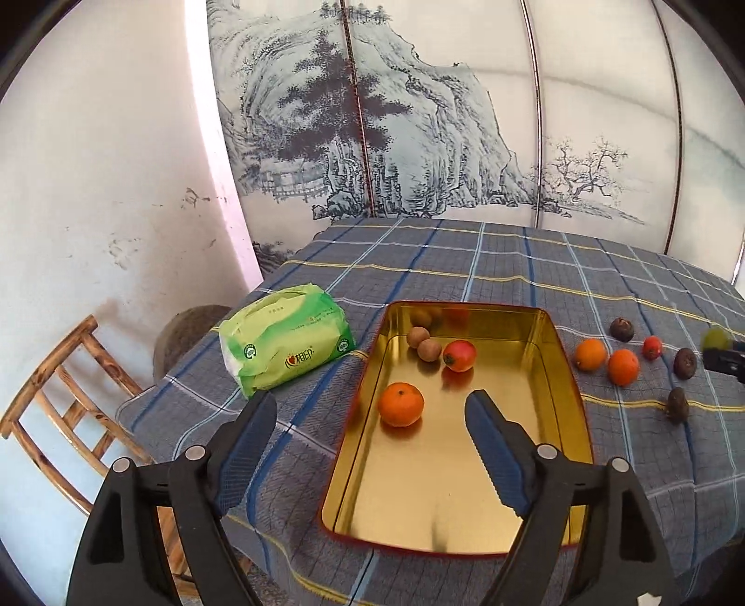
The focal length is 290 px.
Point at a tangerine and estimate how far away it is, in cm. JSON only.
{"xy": [399, 402], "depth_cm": 22.2}
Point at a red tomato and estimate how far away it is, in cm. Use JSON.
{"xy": [459, 356], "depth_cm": 26.2}
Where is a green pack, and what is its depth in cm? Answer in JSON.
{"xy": [296, 329], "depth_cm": 28.2}
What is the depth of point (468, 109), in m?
0.573
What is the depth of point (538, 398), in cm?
23.4
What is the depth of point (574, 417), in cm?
17.4
